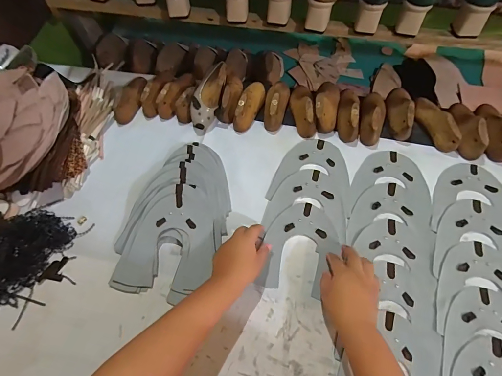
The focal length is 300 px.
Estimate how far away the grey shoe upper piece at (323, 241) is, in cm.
53.5
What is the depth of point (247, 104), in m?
0.645
